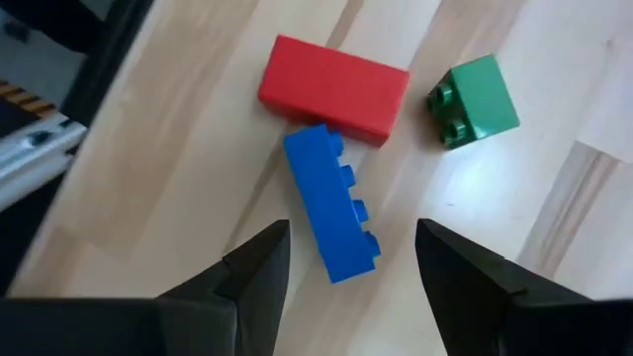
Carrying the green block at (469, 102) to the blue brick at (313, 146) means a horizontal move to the left in the frame.
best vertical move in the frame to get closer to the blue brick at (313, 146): up
